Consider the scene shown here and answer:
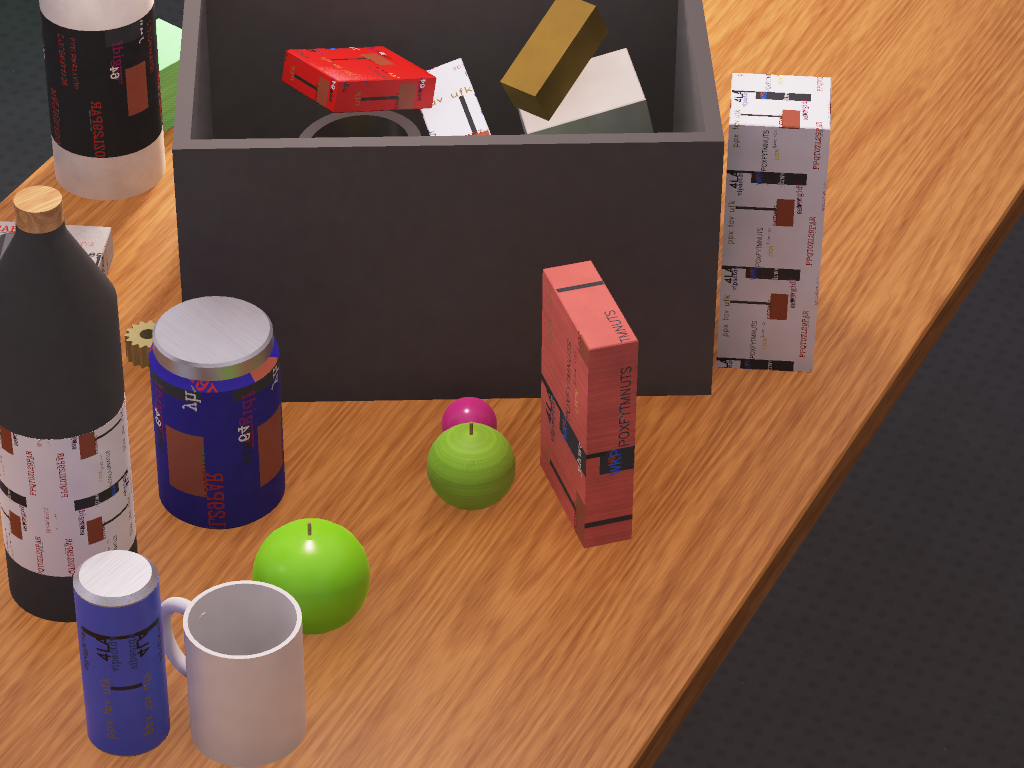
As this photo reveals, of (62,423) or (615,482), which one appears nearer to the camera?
(62,423)

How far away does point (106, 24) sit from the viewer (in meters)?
2.537

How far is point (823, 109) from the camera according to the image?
2.347 m

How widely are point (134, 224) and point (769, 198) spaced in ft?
1.751

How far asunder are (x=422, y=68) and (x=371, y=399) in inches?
11.10

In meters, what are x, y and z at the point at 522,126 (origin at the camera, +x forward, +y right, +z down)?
(2.583, 0.008, -0.199)

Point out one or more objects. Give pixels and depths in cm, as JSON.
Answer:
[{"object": "can", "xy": [122, 652], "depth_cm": 206.9}, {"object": "mug", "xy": [241, 671], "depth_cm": 207.1}]

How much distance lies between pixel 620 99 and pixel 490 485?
1.094ft

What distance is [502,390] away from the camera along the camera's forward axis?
242.5cm

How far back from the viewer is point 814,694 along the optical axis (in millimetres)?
3177

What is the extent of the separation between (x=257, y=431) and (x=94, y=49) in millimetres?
430

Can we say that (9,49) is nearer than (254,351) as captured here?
No

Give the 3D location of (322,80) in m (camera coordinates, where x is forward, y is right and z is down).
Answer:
(2.417, -0.137, -0.220)

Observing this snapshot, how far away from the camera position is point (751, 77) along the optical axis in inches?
93.71

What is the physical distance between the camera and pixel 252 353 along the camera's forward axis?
2.232 meters

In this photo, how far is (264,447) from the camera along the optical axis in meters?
2.278

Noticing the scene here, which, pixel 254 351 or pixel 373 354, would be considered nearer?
pixel 254 351

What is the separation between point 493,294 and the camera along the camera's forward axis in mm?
2373
